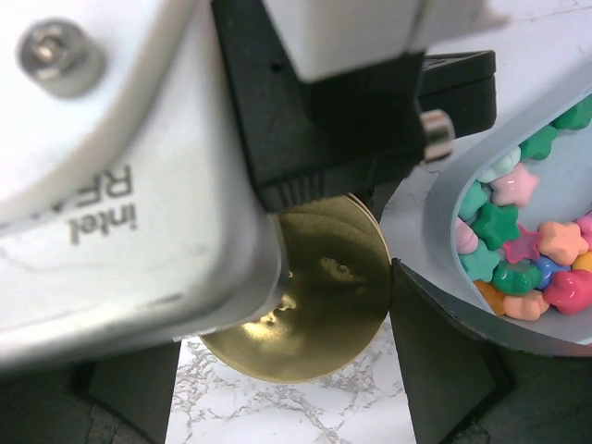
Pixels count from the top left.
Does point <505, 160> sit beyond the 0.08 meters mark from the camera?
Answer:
yes
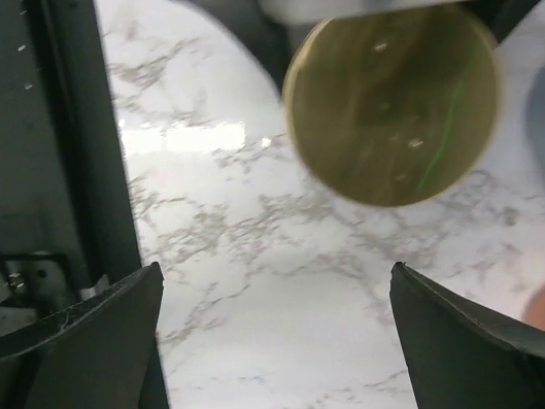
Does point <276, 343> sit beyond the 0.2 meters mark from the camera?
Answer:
yes
